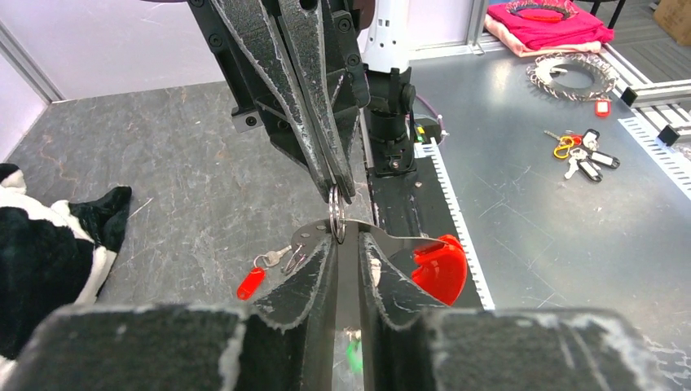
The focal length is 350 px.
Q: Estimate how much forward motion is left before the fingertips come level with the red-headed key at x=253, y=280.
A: 13.8 centimeters
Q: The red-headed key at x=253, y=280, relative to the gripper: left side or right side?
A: left
